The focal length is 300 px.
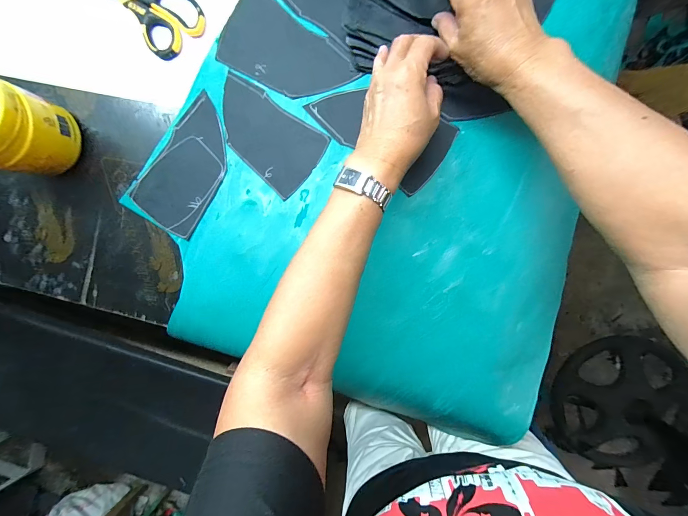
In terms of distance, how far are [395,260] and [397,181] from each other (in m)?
0.13

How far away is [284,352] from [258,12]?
1.302ft

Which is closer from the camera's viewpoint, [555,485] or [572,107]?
[555,485]

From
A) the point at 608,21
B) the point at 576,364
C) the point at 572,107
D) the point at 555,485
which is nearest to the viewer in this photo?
the point at 555,485

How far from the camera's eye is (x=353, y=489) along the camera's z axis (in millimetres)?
517

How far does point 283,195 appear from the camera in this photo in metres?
0.39

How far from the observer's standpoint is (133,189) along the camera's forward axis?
15.46 inches

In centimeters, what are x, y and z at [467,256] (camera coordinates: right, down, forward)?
(15.4, -0.2, 37.5)

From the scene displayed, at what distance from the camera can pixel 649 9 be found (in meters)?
0.96

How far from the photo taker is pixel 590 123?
23.6 centimetres

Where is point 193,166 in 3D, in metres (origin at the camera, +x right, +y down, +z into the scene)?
(-0.193, -0.117, 0.386)

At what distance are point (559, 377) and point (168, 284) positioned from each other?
1302mm

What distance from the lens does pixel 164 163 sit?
38.6cm

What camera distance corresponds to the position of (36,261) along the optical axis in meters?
0.41

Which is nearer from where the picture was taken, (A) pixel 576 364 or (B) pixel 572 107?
(B) pixel 572 107

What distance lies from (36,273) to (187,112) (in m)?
0.31

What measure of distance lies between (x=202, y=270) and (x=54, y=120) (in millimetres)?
233

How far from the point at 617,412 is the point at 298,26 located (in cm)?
145.3

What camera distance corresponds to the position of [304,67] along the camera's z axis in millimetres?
377

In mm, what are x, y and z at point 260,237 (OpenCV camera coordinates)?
(-108, -26, 392)

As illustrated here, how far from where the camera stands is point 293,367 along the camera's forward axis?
23.1 centimetres

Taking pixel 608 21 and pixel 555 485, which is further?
pixel 608 21

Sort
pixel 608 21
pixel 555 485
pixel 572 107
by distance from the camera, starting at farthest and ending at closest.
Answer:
pixel 608 21 > pixel 572 107 > pixel 555 485
